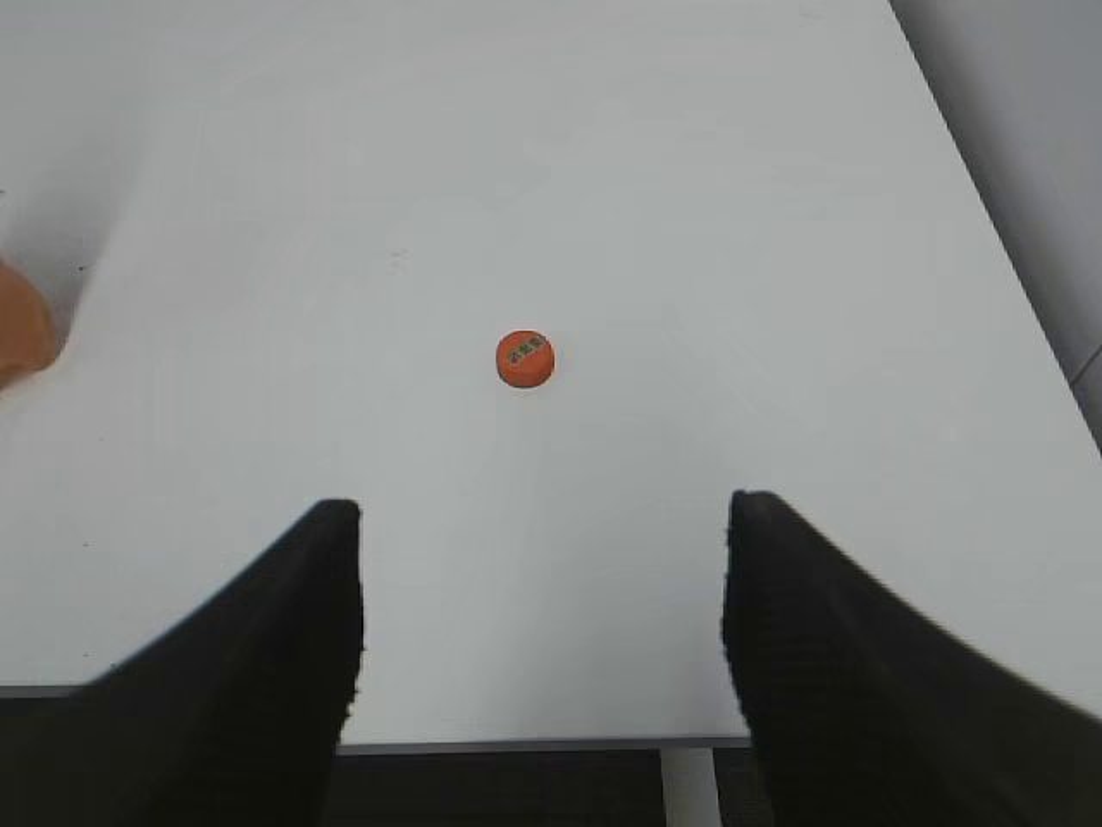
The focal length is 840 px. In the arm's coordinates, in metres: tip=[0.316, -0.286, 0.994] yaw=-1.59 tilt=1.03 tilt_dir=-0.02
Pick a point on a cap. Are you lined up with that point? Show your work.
Cap: pixel (526, 359)
Spot straight below the gripper: (540, 809)
Error right in the picture ≈ -0.005 m
Error up in the picture ≈ 0.194 m
Picture right, in the arm's axes = (cos(yaw), sin(yaw)) = (cos(-1.59), sin(-1.59)) = (-0.019, -1.000)
Picture up, in the arm's axes = (-sin(yaw), cos(yaw)) = (1.000, -0.019)
Move = error right * picture right + error up * picture up = -0.005 * (-0.019, -1.000) + 0.194 * (1.000, -0.019) = (0.194, 0.001) m
New position = tip + move = (0.316, -0.286) + (0.194, 0.001) = (0.510, -0.285) m
Length of the move = sqrt(0.194^2 + 0.001^2) = 0.194 m
Lined up (within 0.02 m)? 0.194 >= 0.02, so no
